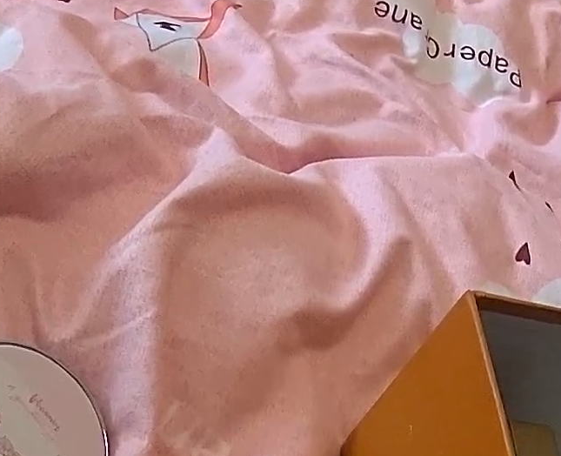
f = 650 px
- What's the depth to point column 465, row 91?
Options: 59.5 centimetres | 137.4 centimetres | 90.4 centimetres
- 59.5 centimetres
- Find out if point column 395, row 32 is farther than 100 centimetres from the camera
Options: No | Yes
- No
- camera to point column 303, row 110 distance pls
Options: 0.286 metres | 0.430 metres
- 0.430 metres
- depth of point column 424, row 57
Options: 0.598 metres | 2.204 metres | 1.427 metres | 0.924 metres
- 0.598 metres
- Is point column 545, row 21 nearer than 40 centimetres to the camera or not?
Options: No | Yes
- No
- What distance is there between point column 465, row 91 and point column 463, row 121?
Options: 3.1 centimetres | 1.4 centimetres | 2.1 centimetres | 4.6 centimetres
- 4.6 centimetres
